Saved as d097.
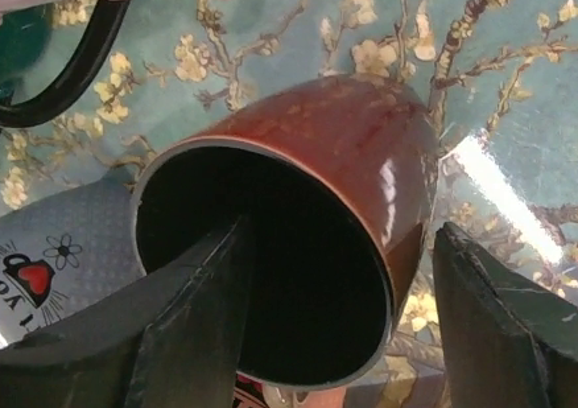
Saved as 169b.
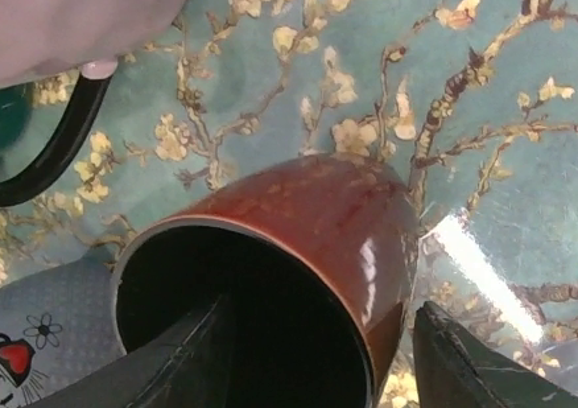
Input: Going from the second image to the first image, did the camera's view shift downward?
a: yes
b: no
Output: a: yes
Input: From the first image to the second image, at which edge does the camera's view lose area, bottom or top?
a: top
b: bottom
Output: b: bottom
